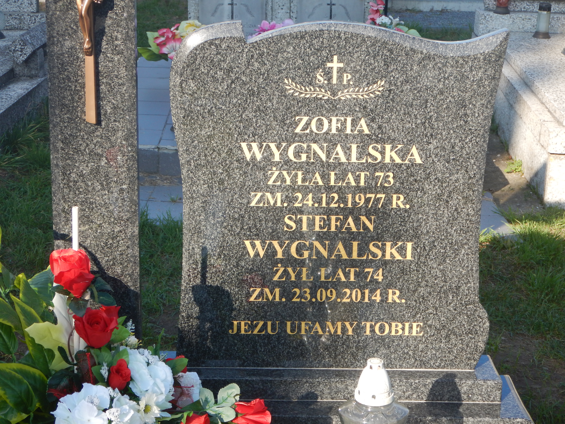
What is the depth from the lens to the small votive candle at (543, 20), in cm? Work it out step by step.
Edge pixels: (542, 1), (541, 39)
True size across the view ≈ 20.3 cm
Apparent size = sqrt((542 - 541)^2 + (39 - 1)^2) = 38 px
Focal length ≈ 1170 px
Distance = focal length * true size / apparent size = 1170 * 20.3 / 38 = 625.0 cm
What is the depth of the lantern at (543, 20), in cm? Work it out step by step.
Edge pixels: (542, 2), (541, 38)
True size across the view ≈ 20.3 cm
Apparent size = sqrt((542 - 541)^2 + (38 - 2)^2) = 36 px
Distance = focal length * true size / apparent size = 1170 * 20.3 / 36 = 659.8 cm
